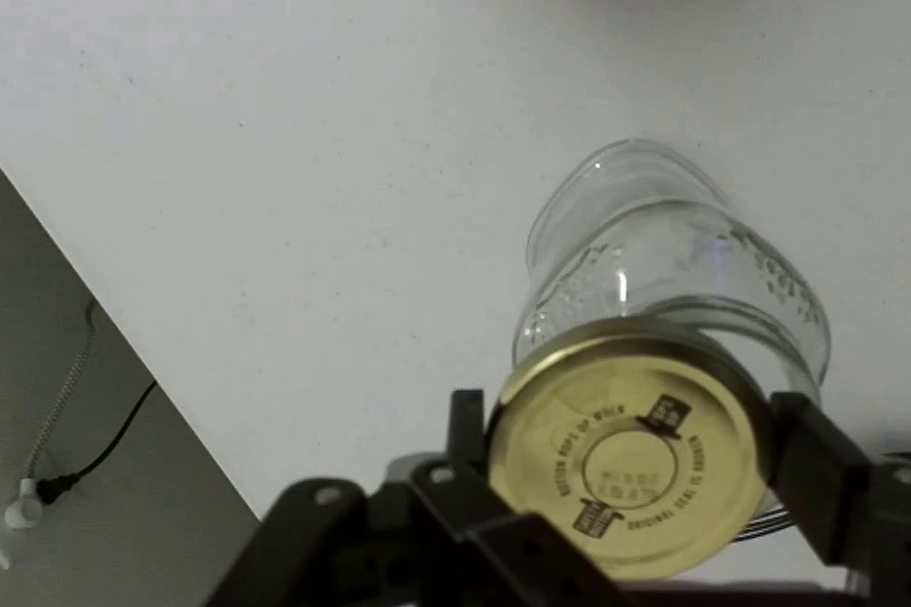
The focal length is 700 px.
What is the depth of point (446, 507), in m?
0.112
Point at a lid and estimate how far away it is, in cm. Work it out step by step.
Location: (631, 414)
Edge pixels: (522, 362), (750, 518)
Apparent span = sqrt((750 - 522)**2 + (518 - 362)**2) = 276 px
Real span ~ 6.5 cm
Depth = focal length * real span / apparent span = 700 * 6.5 / 276 = 16.5 cm
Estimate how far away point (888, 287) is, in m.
0.318
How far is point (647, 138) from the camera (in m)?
0.302
